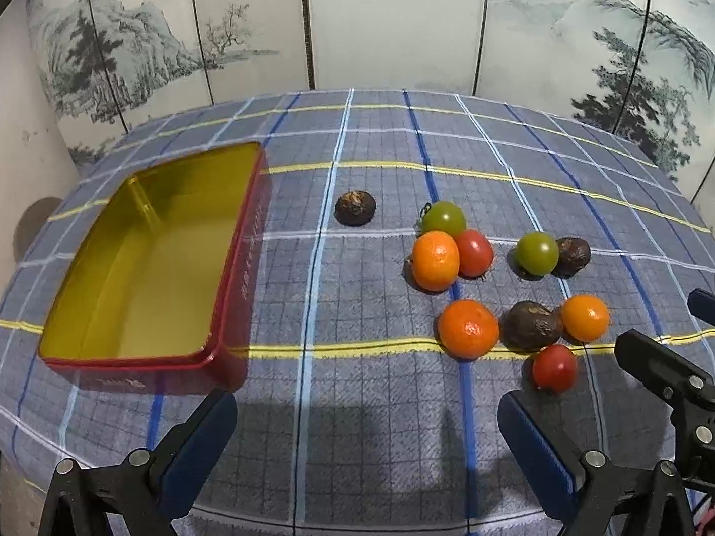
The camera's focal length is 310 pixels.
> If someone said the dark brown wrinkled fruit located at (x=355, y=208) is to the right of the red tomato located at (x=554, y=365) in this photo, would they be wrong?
Yes.
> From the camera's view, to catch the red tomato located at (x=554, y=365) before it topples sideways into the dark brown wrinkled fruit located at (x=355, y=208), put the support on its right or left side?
Left.
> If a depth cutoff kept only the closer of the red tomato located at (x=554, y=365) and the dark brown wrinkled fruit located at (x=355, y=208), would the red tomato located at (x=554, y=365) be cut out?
No.
